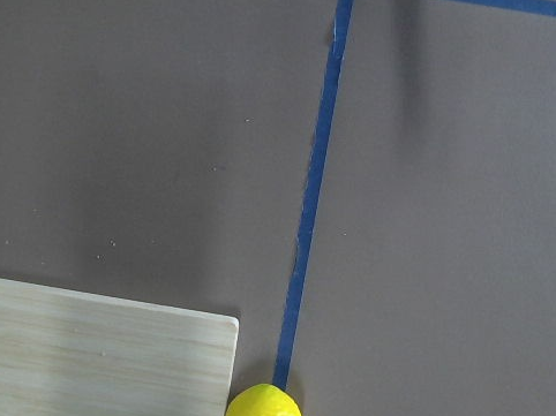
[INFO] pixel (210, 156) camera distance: 36.6 centimeters
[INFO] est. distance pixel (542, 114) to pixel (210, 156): 22.6 centimeters
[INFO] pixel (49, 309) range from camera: 35.5 centimeters
